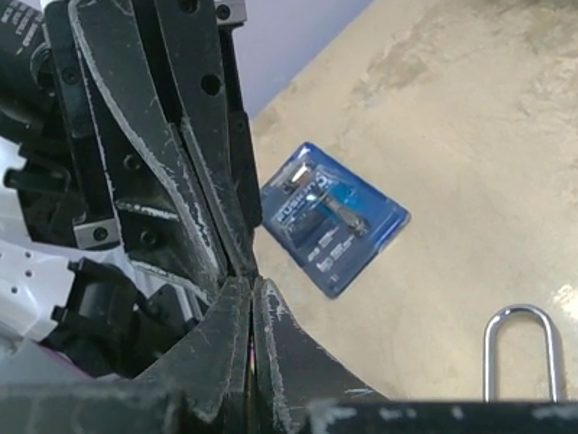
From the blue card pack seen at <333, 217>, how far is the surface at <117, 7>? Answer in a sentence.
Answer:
distance from the blue card pack seen at <333, 217> to the surface at <117, 7> is roughly 37.9 centimetres
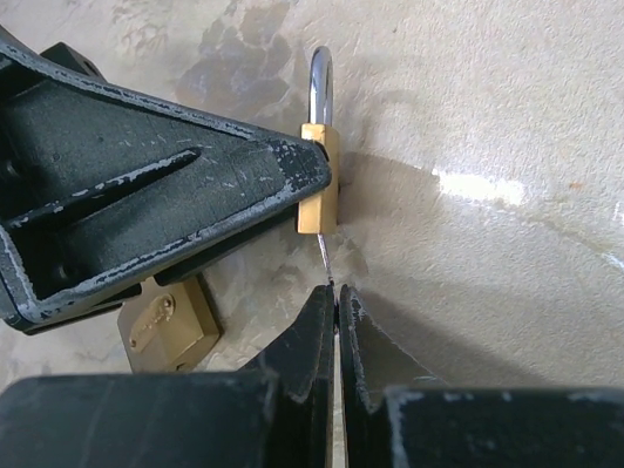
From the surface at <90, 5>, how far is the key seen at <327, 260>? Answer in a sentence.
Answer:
distance from the surface at <90, 5> to the key seen at <327, 260> is roughly 28.4 centimetres
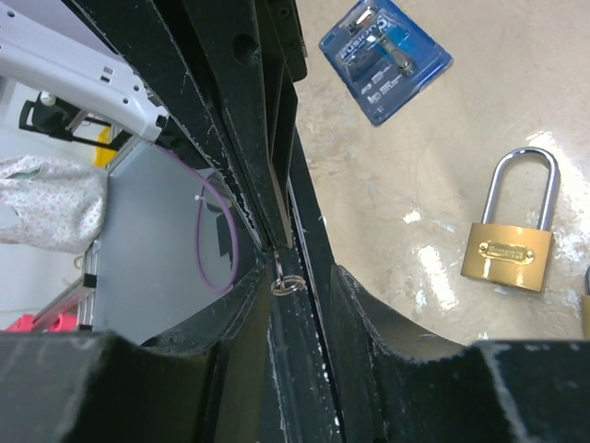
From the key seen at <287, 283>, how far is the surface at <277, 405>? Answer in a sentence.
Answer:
distance from the key seen at <287, 283> to the surface at <277, 405> is roughly 26.7 centimetres
